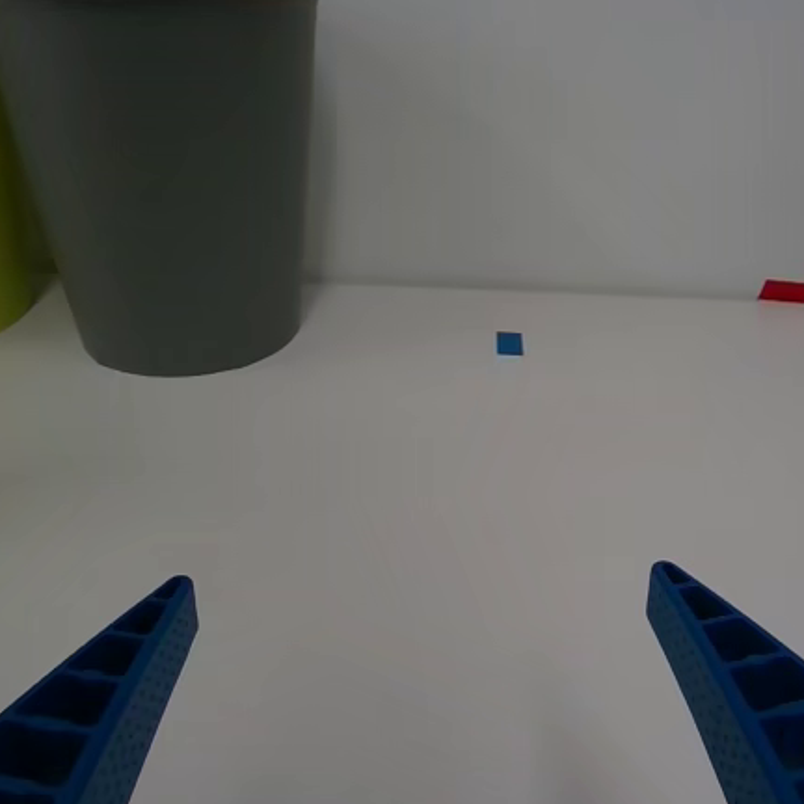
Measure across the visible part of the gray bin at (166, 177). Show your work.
Actual span ≈ 17.1 cm
Opposite edges: (30, 180), (303, 187)
Apparent span = sqrt((303 - 30)^2 + (187 - 180)^2) = 273 px
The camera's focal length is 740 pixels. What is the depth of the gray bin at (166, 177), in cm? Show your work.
Depth = focal length * actual span / apparent span = 740 * 17.1 / 273 = 46.4 cm
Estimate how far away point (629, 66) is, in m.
0.530
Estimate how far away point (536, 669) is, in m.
0.289
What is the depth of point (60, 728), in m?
0.113
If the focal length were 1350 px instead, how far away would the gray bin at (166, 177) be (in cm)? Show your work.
Depth = focal length * actual span / apparent span = 1350 * 17.1 / 273 = 84.6 cm
